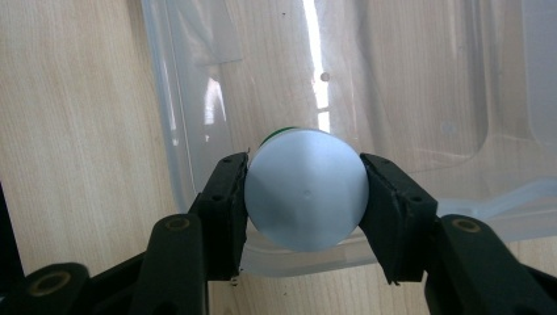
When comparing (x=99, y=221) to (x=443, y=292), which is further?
(x=99, y=221)

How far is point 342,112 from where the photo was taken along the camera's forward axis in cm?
19.2

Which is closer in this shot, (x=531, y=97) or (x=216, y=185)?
(x=216, y=185)

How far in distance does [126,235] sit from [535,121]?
0.294m

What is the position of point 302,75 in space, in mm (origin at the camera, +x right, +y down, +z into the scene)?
(16, -54, 188)

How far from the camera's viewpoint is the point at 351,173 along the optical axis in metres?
0.089

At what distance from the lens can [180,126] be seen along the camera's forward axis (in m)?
0.190

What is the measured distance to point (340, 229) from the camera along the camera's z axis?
0.090m

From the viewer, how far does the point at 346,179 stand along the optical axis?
0.292 ft

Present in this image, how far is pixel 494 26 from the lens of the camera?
190 millimetres

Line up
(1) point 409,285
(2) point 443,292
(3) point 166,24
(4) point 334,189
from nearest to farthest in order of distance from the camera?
1. (2) point 443,292
2. (4) point 334,189
3. (3) point 166,24
4. (1) point 409,285

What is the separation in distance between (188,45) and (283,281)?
17.3cm

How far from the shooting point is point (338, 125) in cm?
19.2

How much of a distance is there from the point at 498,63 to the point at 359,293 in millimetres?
186

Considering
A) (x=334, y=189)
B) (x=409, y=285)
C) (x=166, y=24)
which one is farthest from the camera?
(x=409, y=285)

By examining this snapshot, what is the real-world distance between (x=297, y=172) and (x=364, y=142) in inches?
4.69

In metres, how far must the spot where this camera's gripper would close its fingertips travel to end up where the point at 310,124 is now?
0.085

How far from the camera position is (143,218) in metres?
0.195

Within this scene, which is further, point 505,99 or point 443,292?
point 505,99

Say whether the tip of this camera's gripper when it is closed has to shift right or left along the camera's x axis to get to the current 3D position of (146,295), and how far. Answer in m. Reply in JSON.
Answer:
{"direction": "left", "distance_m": 0.031}

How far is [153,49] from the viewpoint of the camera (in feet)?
0.606

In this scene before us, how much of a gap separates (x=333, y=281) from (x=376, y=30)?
0.174 m

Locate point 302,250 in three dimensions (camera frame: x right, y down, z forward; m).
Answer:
(0.008, 0.030, 0.091)

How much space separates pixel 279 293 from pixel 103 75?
7.48 inches

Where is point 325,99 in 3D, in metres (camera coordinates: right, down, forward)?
(0.031, -0.039, 0.190)

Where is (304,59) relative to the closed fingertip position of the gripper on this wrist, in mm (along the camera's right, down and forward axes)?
(8, -71, 75)

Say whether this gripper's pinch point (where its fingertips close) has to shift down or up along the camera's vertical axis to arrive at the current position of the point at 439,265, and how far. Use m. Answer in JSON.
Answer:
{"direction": "down", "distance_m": 0.019}
